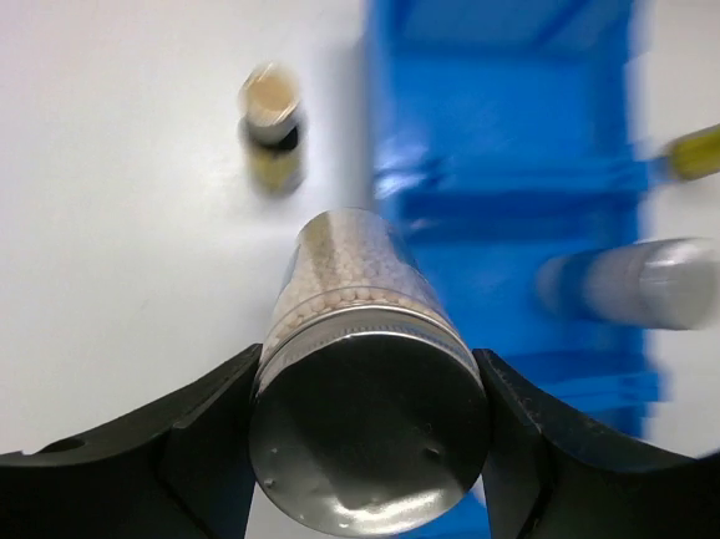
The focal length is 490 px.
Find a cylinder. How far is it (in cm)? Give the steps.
Location: (369, 432)
Edges: (262, 362), (481, 388)
Size in pixels = √((481 - 262)² + (388 - 362)²) = 221 px
True size ≈ 4.8 cm
Distance = focal length × true size / size in pixels = 490 × 4.8 / 221 = 10.6 cm
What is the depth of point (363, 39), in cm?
39.3
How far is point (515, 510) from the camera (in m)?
0.10
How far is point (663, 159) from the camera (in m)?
0.45
